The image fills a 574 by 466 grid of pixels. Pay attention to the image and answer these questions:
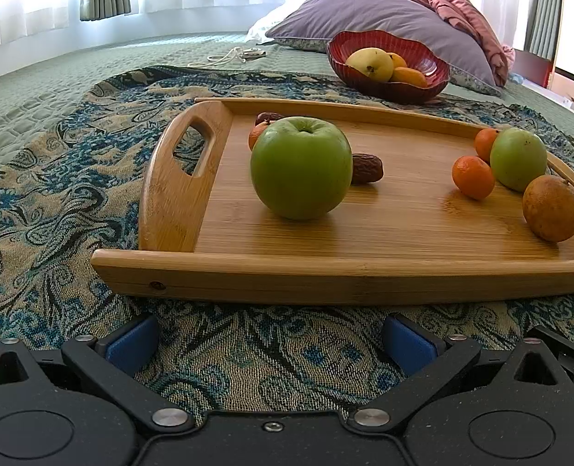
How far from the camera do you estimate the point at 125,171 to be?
24.6 centimetres

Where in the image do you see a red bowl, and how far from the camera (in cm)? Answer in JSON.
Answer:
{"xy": [383, 89], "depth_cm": 47.8}

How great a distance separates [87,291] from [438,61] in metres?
0.643

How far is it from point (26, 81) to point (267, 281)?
1004mm

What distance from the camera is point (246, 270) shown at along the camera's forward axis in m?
0.142

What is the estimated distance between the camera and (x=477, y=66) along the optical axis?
0.757 metres

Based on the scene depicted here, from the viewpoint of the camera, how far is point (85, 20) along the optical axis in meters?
1.193

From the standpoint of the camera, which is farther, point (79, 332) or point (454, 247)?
point (454, 247)

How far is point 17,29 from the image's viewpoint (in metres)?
0.802

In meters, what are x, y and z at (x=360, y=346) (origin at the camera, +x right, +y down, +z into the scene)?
(0.032, 0.049, 0.141)

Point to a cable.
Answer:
(229, 55)

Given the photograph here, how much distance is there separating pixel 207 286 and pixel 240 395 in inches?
1.97

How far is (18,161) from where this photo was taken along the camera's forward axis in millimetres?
253

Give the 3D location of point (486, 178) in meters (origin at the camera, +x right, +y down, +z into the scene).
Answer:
(0.153, -0.041, 0.229)

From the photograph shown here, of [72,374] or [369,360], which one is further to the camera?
[369,360]

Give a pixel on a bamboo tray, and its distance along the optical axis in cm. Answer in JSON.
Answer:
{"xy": [367, 276], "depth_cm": 14.5}

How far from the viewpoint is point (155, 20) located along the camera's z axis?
140.7cm

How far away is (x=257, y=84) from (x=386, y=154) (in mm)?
278

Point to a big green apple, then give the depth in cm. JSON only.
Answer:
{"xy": [301, 168], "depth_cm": 17.2}

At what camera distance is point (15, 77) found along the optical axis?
788 millimetres

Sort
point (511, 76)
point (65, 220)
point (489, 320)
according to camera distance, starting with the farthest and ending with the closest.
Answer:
point (511, 76), point (65, 220), point (489, 320)
